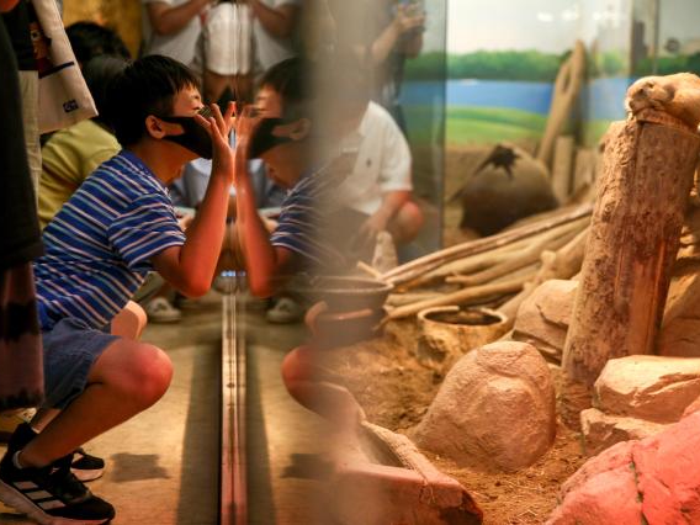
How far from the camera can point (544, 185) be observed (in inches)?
260

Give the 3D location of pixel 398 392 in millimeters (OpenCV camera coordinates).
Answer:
(99, 266, 2126)

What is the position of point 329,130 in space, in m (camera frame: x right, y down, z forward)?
(-0.02, -0.14, 1.11)

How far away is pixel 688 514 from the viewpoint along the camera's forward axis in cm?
152

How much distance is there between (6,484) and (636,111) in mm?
1601

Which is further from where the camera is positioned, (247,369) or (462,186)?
(462,186)

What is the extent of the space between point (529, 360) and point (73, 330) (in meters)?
1.04

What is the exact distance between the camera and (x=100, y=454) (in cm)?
218

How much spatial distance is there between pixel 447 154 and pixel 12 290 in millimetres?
5267

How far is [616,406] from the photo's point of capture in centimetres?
217

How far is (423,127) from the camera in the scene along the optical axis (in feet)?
5.60

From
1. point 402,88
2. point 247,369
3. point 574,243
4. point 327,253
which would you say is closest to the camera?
point 327,253

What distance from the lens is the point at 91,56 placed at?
5.31 feet

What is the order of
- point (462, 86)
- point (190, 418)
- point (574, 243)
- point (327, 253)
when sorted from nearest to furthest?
point (327, 253), point (190, 418), point (574, 243), point (462, 86)

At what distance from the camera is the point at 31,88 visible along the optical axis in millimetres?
1511

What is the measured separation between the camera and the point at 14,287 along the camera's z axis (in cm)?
131

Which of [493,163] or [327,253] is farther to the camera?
[493,163]

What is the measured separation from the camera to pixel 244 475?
1.88m

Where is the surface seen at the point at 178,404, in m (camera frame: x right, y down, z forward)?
(-0.37, 0.31, 2.27)

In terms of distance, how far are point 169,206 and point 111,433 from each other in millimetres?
731

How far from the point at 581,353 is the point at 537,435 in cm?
37

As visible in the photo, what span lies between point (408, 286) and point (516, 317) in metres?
1.11

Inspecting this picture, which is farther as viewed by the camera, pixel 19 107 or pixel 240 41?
pixel 240 41
